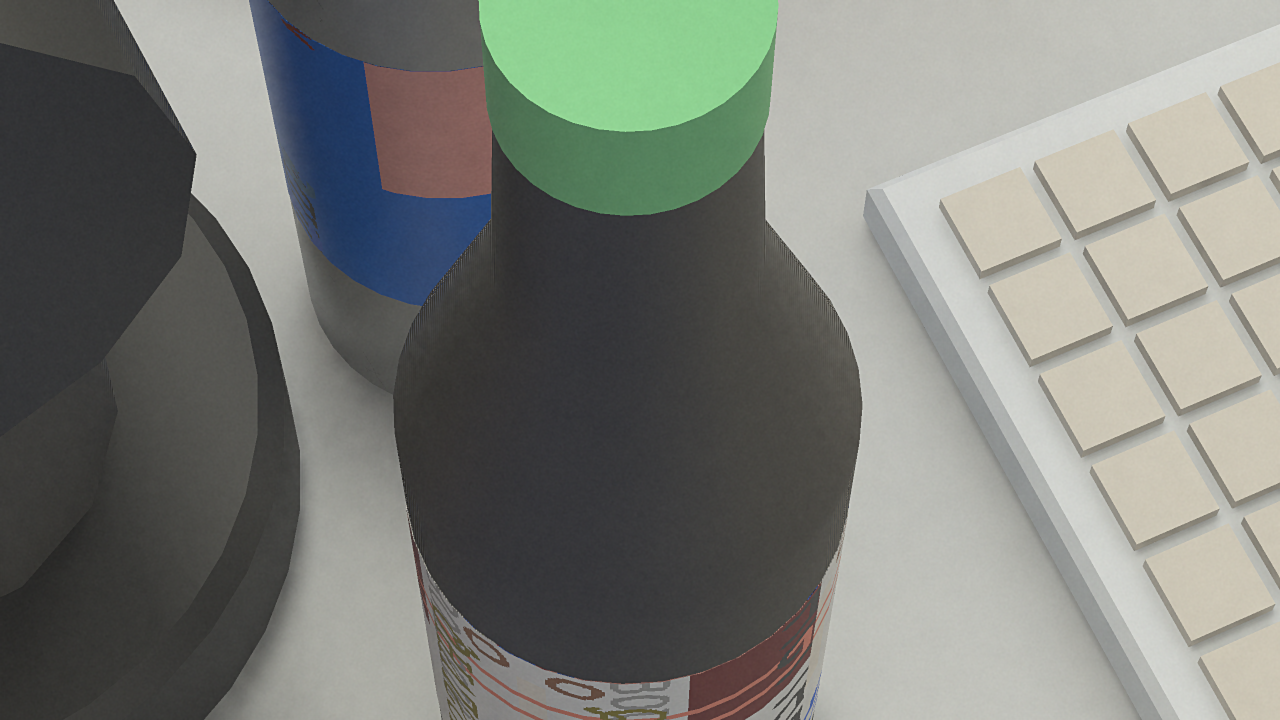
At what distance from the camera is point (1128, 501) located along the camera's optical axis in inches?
20.10

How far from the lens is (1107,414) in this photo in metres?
0.518

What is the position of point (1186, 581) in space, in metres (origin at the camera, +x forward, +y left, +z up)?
(0.504, -0.092, -0.037)

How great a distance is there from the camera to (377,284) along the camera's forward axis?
19.63 inches

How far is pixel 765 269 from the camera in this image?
0.349 metres

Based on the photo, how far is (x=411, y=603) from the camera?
20.47 inches

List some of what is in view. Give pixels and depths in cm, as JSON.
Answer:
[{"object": "bottle", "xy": [627, 387], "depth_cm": 34.3}]

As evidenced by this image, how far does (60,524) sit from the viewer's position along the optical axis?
0.483 metres

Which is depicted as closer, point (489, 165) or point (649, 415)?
point (649, 415)

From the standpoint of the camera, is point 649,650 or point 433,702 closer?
point 649,650

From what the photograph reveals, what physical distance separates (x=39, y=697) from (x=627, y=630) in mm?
138

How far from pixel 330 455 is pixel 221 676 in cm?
5.0

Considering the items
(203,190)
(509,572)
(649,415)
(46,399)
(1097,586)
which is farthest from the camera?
(203,190)

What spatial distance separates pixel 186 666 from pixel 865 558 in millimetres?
120

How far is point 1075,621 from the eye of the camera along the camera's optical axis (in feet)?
1.703

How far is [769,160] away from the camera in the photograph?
1.834ft

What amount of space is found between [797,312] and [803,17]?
22.1cm

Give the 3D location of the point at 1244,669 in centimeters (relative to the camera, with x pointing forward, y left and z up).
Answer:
(49.7, -10.0, -5.1)
